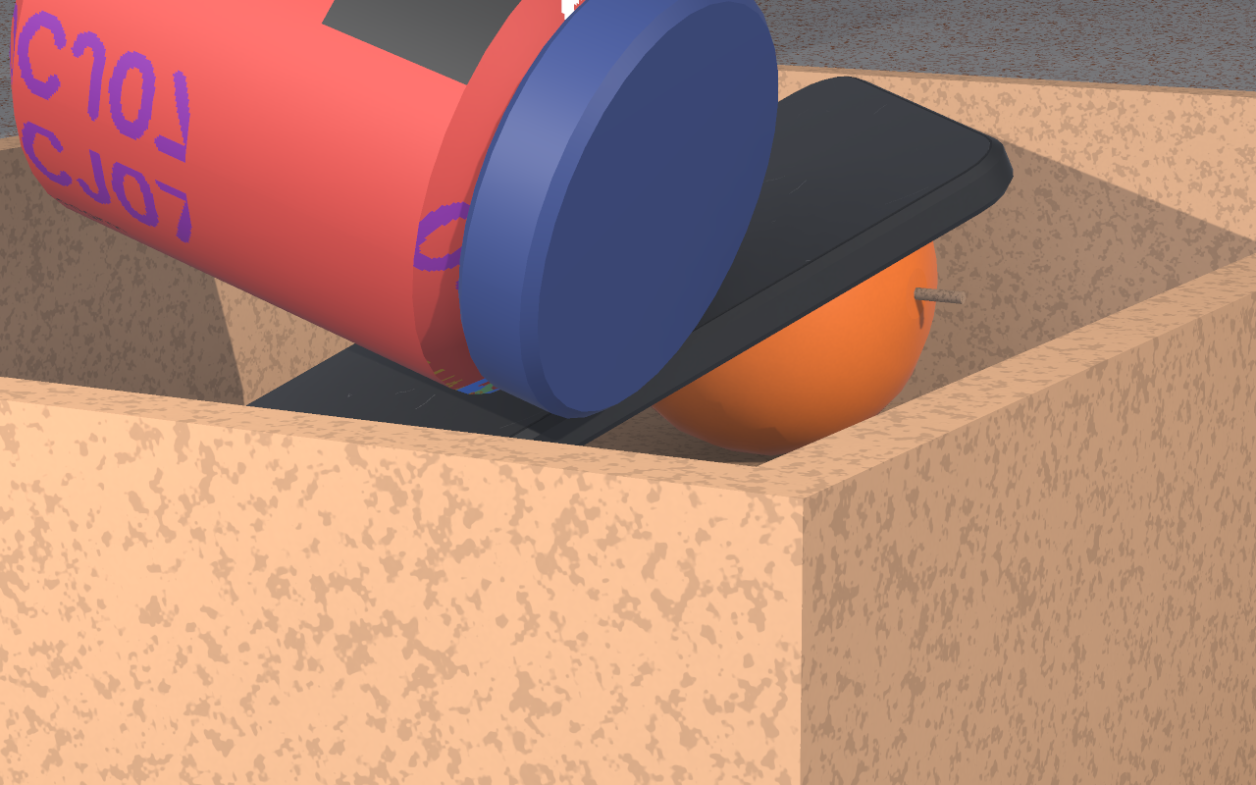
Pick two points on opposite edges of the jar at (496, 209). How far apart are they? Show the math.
Real size ≈ 11.6 cm
Opposite edges: (68, 209), (754, 209)
Apparent size = 754 − 68 = 686 px
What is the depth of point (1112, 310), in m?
0.723
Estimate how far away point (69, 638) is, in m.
0.398
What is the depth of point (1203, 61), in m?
1.496
